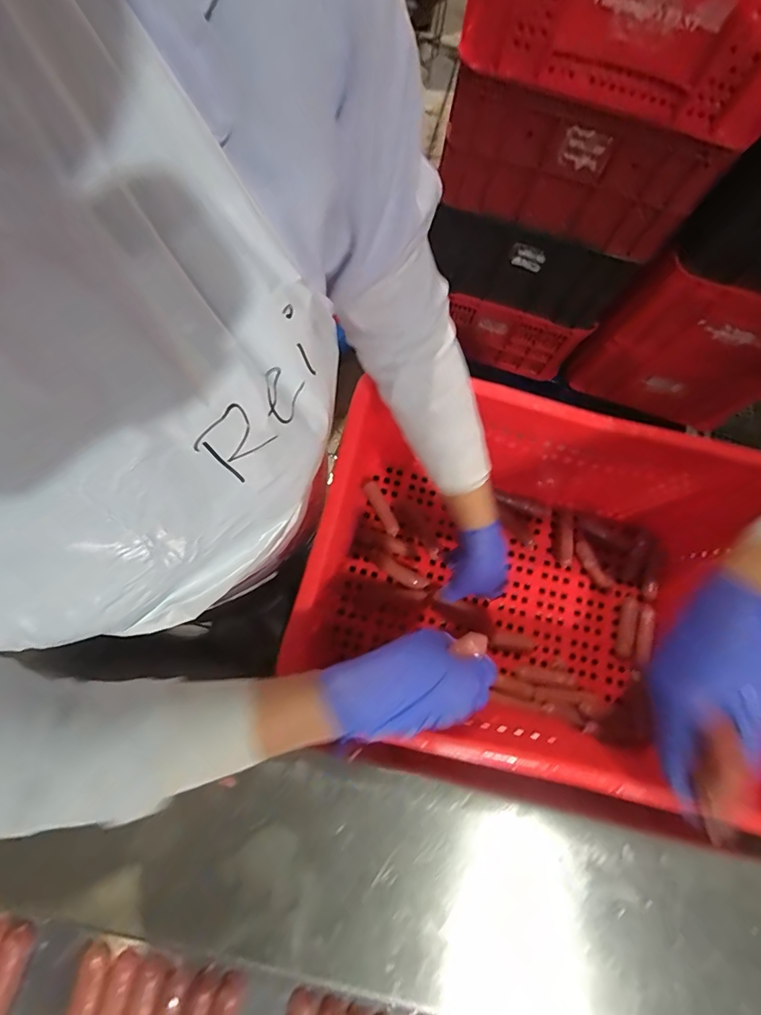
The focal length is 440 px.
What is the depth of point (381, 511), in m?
0.658
